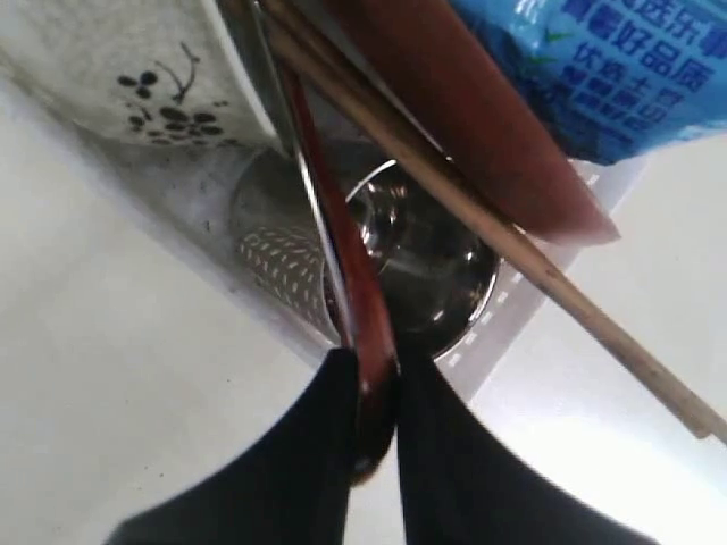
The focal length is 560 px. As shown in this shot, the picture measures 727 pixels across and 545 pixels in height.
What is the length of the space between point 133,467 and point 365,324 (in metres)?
0.162

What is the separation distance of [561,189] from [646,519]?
0.451 metres

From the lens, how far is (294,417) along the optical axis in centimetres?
8.7

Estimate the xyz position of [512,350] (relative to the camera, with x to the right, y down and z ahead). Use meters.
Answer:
(0.089, 0.058, 0.331)

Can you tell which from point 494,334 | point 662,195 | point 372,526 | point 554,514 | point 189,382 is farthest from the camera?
point 662,195

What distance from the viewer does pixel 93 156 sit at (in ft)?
0.633

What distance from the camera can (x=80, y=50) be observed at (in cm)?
10.4

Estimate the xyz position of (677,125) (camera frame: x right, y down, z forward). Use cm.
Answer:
(6.7, -2.7, 12.0)

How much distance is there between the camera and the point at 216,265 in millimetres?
225

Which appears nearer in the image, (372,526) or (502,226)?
(502,226)

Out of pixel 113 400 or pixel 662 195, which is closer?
pixel 113 400

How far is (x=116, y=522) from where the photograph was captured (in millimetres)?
226

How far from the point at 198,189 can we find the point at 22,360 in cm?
8.5

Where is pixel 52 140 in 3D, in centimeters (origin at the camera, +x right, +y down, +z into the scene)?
(-10.2, -3.7, 18.6)

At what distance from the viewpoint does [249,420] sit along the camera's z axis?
24.9 centimetres

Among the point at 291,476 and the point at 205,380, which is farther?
the point at 205,380

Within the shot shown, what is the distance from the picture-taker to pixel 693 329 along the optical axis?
0.431 m

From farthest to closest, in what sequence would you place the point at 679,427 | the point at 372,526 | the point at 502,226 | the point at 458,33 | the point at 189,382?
the point at 679,427 → the point at 372,526 → the point at 189,382 → the point at 502,226 → the point at 458,33

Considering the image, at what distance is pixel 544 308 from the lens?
0.337 m

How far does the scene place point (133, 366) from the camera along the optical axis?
21.6cm

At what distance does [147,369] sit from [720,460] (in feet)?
1.701

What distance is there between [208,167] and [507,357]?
207 millimetres

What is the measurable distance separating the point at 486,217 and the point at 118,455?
0.573ft
